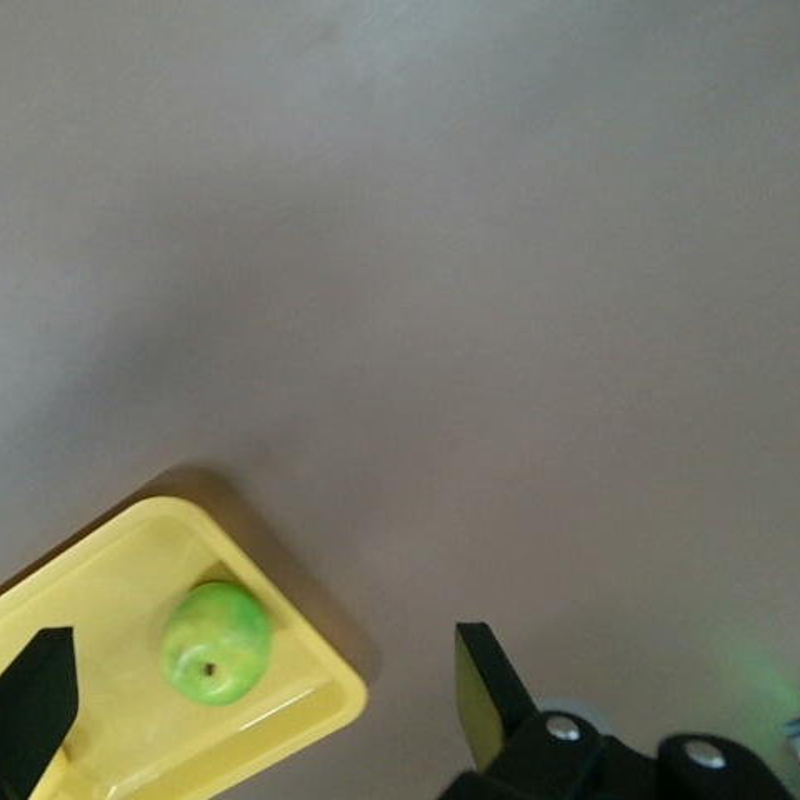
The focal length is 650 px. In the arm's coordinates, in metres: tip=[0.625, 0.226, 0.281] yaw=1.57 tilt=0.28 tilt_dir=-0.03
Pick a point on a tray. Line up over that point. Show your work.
Tray: pixel (305, 707)
Going straight down, the gripper lands at: (290, 327)
Gap right in the image ≈ 0.004 m
Gap up in the image ≈ -0.340 m
Image right, in the arm's axes = (cos(yaw), sin(yaw)) = (cos(1.57), sin(1.57)) = (0.001, 1.000)
Image up, in the arm's axes = (-sin(yaw), cos(yaw)) = (-1.000, 0.001)
Move = gap right × image right + gap up × image up = 0.004 × (0.001, 1.000) + (-0.340) × (-1.000, 0.001) = (0.340, 0.004) m
New position = tip + move = (0.625, 0.226) + (0.340, 0.004) = (0.965, 0.230) m
Length of the move = √(0.340² + 0.004²) = 0.340 m
Already lined up (within 0.02 m)? 0.340 ≥ 0.02, so no
